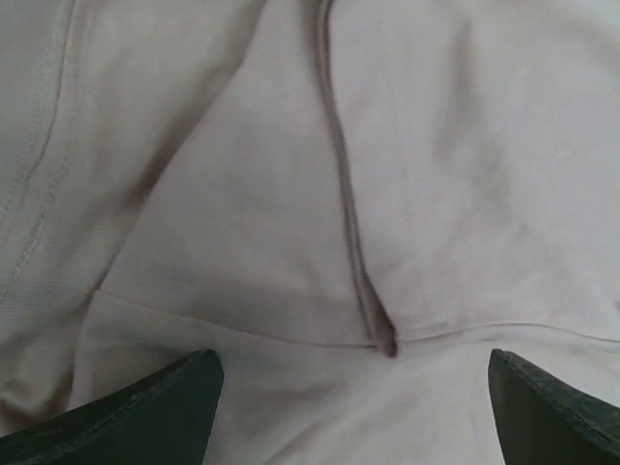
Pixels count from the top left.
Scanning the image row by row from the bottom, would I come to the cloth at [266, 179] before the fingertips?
no
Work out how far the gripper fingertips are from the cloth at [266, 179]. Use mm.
63
